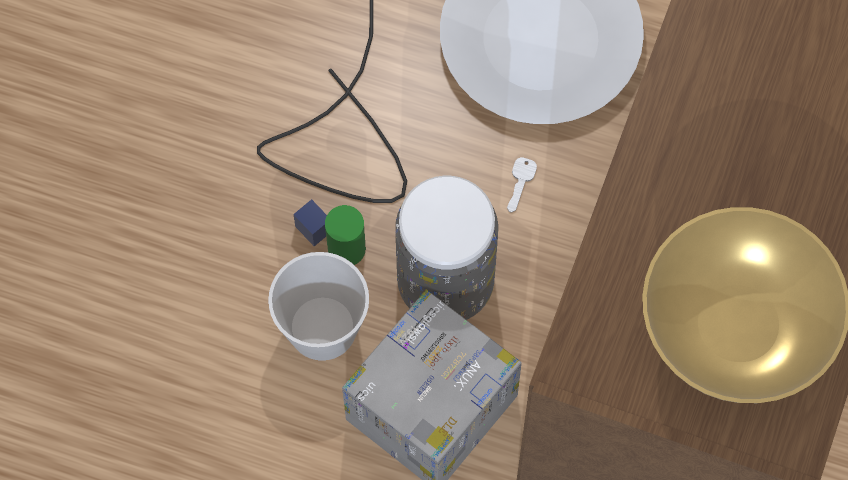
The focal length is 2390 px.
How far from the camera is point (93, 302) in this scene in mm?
2083

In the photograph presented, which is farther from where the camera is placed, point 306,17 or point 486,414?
point 306,17

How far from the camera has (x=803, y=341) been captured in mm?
1763

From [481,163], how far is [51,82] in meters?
0.396

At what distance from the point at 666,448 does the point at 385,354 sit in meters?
0.292

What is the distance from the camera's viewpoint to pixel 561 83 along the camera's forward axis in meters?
2.150

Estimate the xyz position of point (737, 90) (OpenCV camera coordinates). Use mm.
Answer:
(242, -116, 1846)

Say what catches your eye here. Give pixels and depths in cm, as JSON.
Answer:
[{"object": "cup", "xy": [319, 304], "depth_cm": 207.7}, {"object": "block", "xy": [311, 222], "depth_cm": 207.5}]

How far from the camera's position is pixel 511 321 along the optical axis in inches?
81.73

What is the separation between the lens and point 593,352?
1.772m

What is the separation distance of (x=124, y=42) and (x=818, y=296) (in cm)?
72.9

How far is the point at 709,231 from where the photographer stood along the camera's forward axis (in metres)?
1.770

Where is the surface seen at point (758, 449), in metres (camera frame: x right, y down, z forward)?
(0.245, 0.153, 1.746)

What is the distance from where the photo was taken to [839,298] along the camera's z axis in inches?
68.62

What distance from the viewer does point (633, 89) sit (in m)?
2.152

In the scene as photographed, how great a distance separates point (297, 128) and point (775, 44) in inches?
18.83

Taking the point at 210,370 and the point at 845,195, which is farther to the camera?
the point at 210,370

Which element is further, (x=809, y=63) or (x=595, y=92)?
(x=595, y=92)
